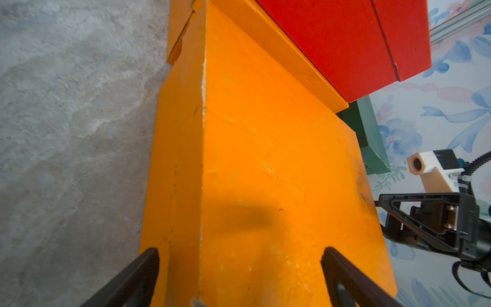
**Question:** How far am I from the orange box near (259, 193), measured at the fingertips?
**Answer:** The orange box near (259, 193) is located 4 centimeters from the end effector's fingertips.

